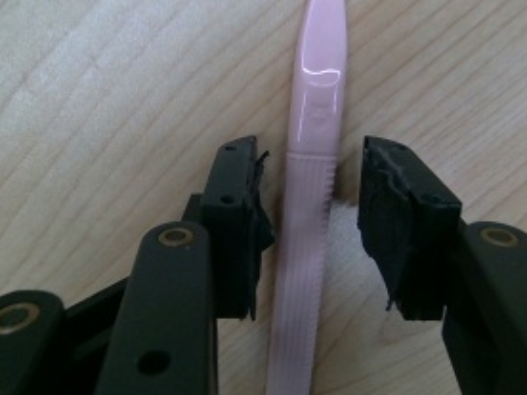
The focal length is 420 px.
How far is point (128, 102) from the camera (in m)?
0.102
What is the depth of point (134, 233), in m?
0.110
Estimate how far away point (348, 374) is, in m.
0.124
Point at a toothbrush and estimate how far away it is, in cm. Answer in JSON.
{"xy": [316, 117], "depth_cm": 10.1}
